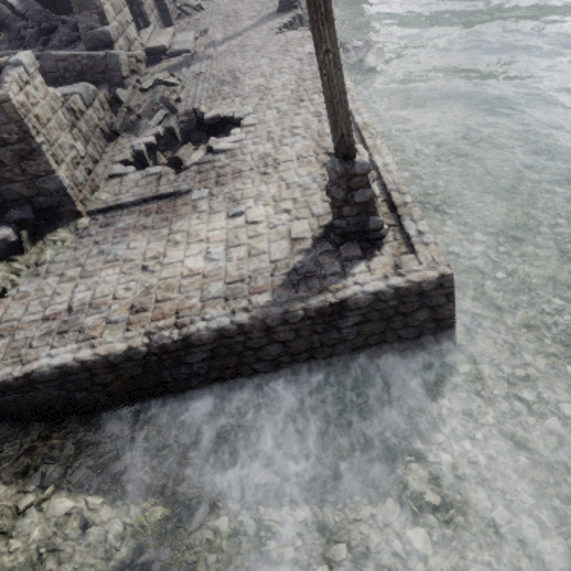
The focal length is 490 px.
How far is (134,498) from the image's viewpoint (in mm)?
6322

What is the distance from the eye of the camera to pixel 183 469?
6.52m

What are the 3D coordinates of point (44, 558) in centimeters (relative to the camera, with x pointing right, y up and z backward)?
(-253, -285, -593)

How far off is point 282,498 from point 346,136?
4.45m

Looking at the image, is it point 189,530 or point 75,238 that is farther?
point 75,238

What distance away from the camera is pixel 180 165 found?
435 inches

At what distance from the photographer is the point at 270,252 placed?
7261 millimetres

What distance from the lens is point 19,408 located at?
22.7 feet

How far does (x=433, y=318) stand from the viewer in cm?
646

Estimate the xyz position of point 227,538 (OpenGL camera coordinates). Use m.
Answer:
(-0.60, -2.74, -5.93)

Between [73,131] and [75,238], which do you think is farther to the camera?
[73,131]

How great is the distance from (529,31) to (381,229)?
51.0ft

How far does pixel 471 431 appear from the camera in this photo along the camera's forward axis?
6.38 m

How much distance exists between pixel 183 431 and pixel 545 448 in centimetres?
459

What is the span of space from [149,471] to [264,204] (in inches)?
165

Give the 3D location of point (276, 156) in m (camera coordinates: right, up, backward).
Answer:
(-0.16, 2.58, -9.37)

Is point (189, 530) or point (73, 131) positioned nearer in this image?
point (189, 530)

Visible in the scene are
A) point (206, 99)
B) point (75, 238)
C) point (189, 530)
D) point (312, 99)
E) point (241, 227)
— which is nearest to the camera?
point (189, 530)

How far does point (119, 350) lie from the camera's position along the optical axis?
20.9 feet

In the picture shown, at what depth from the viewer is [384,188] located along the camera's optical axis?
25.3ft

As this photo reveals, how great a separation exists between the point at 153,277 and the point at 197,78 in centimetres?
826

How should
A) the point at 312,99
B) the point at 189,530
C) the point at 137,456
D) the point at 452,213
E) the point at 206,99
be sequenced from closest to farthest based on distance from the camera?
1. the point at 189,530
2. the point at 137,456
3. the point at 452,213
4. the point at 312,99
5. the point at 206,99

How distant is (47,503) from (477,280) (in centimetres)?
680
